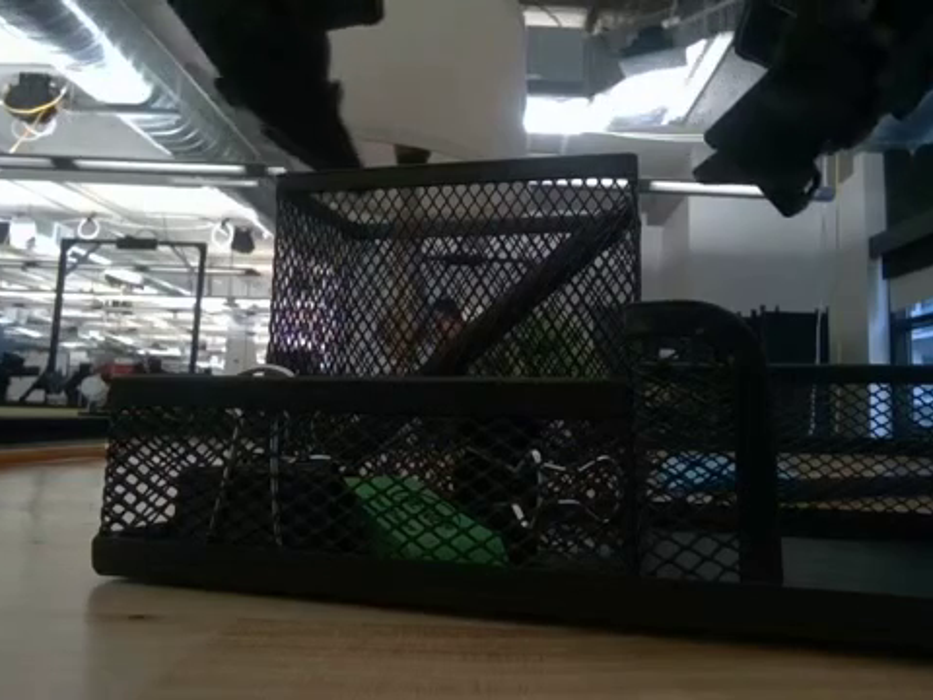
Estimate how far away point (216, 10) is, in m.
0.277
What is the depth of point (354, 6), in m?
0.380
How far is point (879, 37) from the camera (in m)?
0.356
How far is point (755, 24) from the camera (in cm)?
40.0
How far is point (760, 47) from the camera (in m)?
0.410
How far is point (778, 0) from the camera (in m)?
0.376
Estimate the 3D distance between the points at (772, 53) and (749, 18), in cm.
2.7
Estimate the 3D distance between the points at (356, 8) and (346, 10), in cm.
0.6
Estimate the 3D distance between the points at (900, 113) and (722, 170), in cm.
12.2
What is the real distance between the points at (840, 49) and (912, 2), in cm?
4.2
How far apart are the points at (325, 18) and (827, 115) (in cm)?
29.5
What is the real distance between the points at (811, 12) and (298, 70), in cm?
29.5
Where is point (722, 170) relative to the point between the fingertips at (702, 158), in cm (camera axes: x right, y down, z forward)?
1.6, 0.3, 1.5
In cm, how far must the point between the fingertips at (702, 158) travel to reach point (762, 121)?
3.7
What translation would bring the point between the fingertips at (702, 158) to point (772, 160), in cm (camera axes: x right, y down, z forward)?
4.9, -0.5, 2.1
